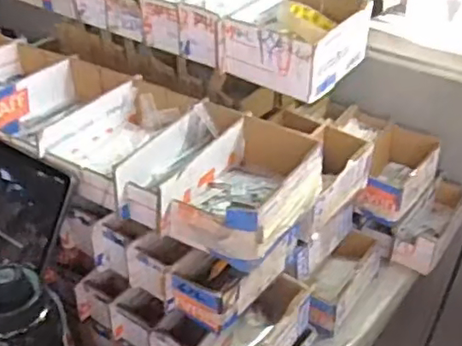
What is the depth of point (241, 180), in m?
0.615
